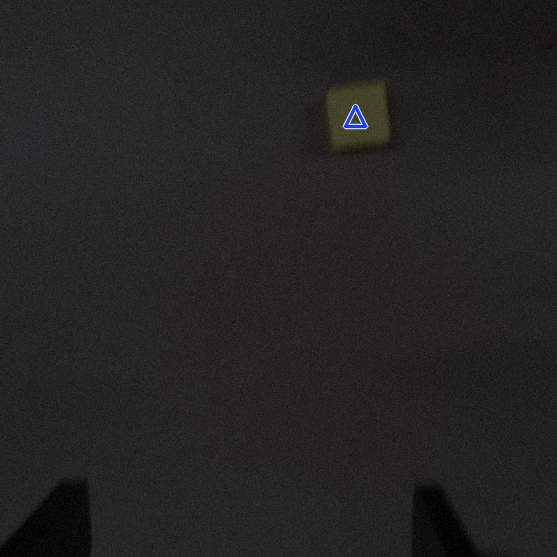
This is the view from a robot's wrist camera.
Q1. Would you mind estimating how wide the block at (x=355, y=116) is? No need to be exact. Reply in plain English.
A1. Side to side, the width of the block at (x=355, y=116) is about 54 millimeters.

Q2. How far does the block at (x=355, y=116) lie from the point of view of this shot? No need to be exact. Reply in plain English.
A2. From where the picture was taken, the block at (x=355, y=116) is about 476 millimeters away.

